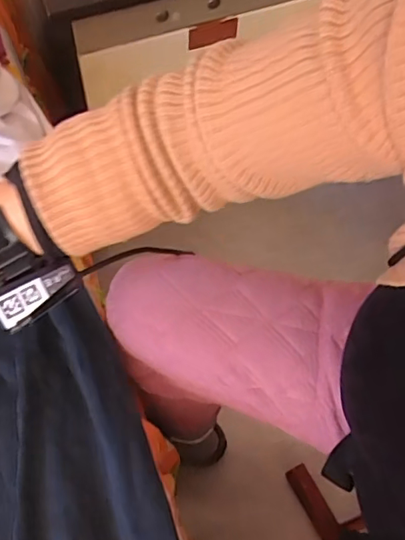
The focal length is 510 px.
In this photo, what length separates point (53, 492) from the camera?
394 mm

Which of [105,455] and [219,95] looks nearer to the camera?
[219,95]

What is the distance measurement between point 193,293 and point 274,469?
0.509 m

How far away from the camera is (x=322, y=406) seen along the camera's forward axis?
47.8 centimetres

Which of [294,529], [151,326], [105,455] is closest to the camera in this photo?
[105,455]

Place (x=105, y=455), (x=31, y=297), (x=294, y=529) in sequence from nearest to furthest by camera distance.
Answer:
1. (x=31, y=297)
2. (x=105, y=455)
3. (x=294, y=529)

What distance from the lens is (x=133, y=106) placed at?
0.336 meters

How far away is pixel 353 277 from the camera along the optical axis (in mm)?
1081

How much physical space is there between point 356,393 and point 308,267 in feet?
2.487

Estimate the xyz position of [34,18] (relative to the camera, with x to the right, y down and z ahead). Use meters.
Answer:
(-0.312, -0.462, 0.945)

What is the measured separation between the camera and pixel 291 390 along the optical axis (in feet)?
1.543

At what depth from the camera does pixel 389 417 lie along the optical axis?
11.81 inches

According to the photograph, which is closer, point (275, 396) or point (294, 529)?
point (275, 396)

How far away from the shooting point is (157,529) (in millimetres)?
393

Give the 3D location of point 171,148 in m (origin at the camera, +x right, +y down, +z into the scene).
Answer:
(-0.021, -0.076, 0.327)

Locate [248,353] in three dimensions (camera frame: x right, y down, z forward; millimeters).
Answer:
(40, 76, 462)

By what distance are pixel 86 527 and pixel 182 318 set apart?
0.621 feet

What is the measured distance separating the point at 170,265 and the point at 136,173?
15.8 cm

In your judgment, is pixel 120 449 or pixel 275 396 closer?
pixel 120 449

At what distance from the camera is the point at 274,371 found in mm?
465

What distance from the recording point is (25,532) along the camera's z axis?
0.376 meters

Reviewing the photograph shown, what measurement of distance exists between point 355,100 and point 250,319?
24.5cm

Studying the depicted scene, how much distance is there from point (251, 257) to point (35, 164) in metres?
0.735
